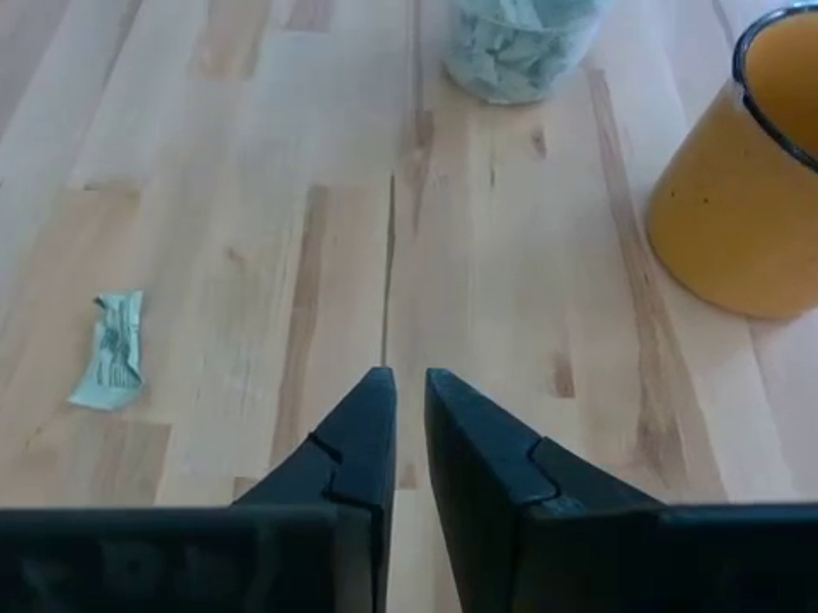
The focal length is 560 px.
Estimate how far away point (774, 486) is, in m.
0.23
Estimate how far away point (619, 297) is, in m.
0.27
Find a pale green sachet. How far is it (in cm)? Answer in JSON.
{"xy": [111, 382], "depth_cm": 24.0}
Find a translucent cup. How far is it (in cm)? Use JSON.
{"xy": [520, 40], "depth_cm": 28.8}
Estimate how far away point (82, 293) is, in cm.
26.4
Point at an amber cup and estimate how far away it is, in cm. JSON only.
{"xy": [783, 213], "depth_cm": 21.1}
